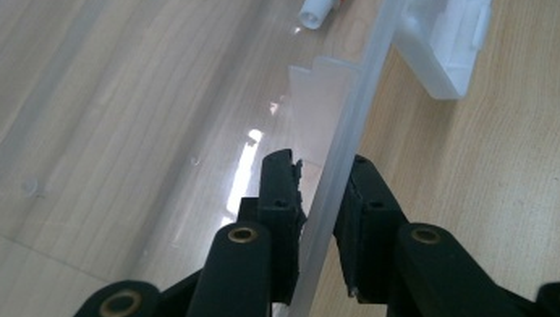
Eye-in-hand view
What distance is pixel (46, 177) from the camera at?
19.0 cm

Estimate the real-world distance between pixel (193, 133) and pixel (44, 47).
11.1 cm

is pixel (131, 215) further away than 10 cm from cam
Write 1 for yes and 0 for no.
1

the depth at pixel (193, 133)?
19.4 cm

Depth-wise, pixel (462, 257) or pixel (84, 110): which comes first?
pixel (462, 257)

